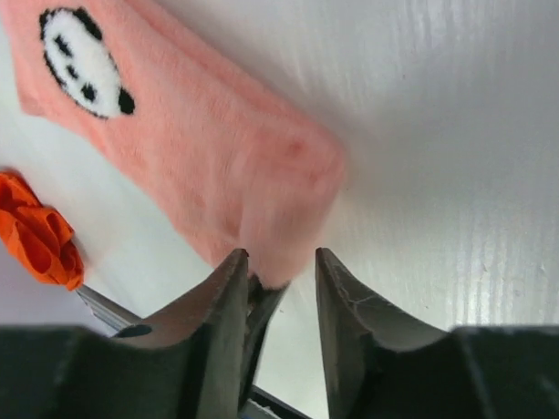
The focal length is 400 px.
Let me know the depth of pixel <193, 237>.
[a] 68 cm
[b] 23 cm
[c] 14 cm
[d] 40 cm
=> b
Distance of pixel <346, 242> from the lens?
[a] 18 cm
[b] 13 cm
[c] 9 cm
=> a
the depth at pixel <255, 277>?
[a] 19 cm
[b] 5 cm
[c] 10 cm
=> a
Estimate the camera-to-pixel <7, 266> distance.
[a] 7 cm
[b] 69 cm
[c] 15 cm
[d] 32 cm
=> b
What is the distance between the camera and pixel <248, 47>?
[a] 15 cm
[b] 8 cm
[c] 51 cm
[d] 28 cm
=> a
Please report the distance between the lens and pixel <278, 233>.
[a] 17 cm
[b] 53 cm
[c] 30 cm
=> a
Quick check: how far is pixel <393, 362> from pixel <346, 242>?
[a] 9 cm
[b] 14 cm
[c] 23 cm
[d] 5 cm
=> b
